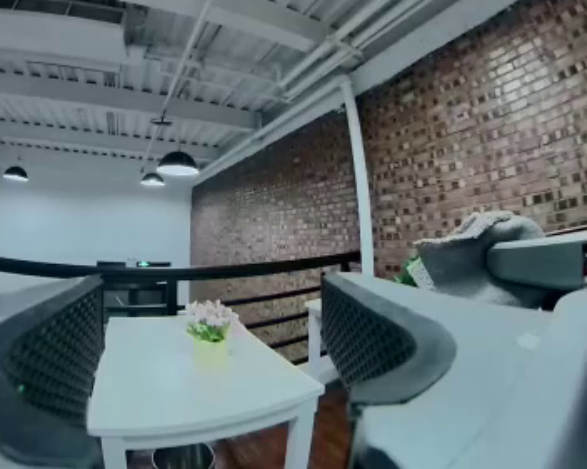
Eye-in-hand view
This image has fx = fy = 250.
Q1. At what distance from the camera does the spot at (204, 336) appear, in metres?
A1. 0.865 metres, roughly.

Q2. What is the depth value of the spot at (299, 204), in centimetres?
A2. Somewhere near 309.6 centimetres.

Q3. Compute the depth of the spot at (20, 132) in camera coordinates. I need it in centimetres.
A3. That's 264.9 centimetres.

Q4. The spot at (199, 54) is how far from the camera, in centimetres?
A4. Estimated at 191.3 centimetres.

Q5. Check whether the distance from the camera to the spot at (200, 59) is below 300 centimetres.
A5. Yes.

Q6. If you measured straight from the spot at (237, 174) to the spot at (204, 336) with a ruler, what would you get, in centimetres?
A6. Just about 395.7 centimetres.

